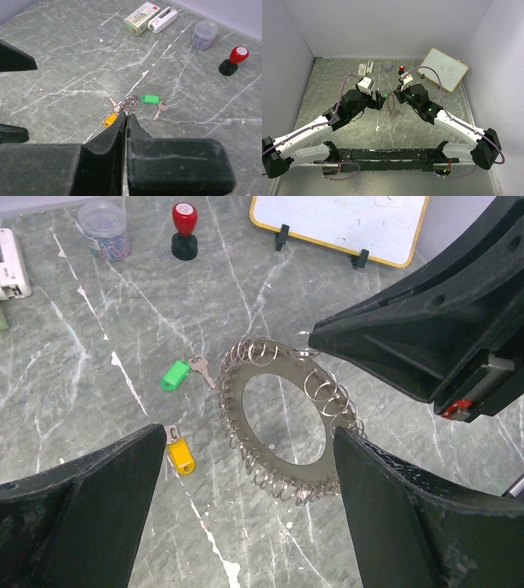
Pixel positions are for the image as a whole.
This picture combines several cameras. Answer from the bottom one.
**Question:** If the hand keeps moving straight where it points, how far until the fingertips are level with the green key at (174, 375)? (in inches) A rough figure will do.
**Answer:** It's 8 in.

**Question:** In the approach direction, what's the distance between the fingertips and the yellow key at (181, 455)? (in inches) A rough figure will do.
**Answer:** 4 in along the approach axis.

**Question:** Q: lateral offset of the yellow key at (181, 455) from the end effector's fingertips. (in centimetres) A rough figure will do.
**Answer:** 10 cm to the left to line up with the yellow key at (181, 455).

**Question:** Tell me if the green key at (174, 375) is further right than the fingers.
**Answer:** no

